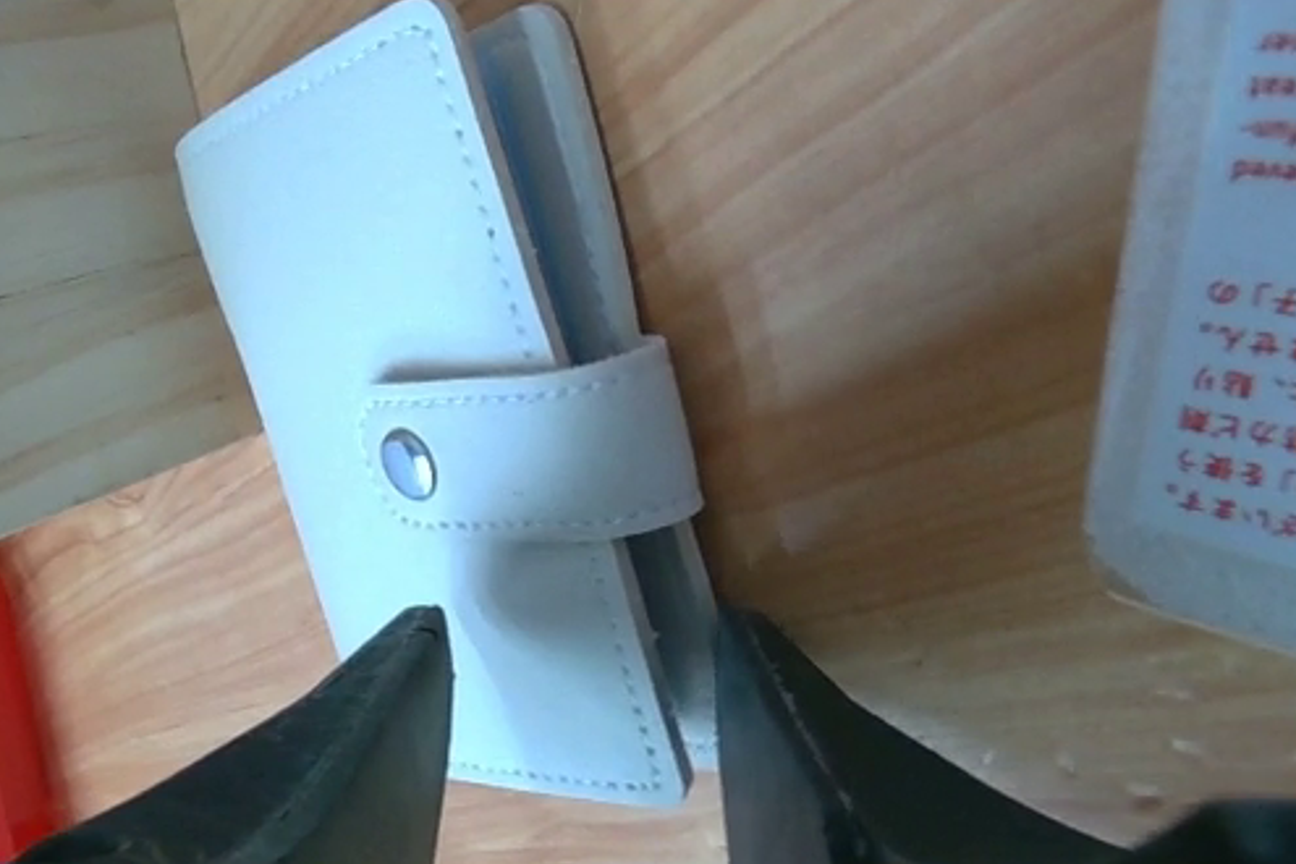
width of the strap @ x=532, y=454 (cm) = 2
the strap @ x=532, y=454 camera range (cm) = 14
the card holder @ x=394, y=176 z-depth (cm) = 14
